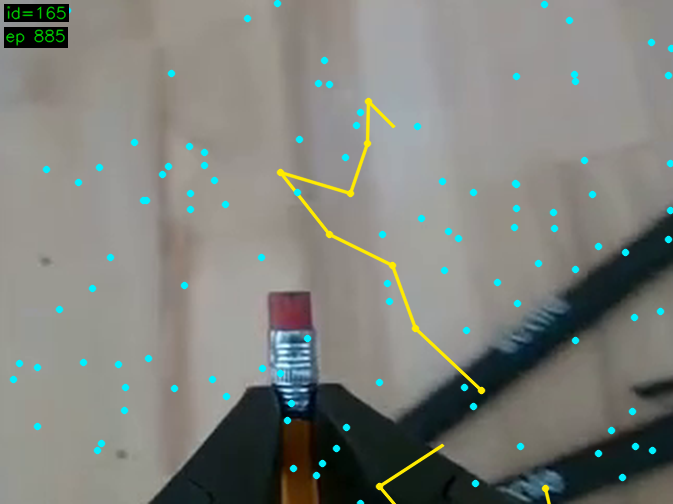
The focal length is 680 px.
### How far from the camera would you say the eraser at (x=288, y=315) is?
10.6 centimetres.

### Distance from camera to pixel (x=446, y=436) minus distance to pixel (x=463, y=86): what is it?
-2.5 centimetres.

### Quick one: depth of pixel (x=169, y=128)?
22.0 centimetres.

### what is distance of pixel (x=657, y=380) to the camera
15.6 centimetres.

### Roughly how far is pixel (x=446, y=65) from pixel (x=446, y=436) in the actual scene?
9.9 centimetres.

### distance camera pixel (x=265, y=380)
18.4 centimetres.

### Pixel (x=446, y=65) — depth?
19.4 centimetres.

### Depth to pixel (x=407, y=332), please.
17.5 centimetres.

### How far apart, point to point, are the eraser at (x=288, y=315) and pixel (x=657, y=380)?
9.3 centimetres.

